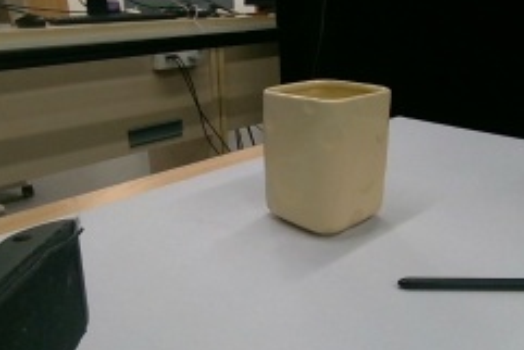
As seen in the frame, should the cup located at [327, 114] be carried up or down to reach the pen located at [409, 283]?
down
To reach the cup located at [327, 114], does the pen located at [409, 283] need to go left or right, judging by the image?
left
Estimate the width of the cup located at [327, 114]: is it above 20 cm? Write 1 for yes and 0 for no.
0
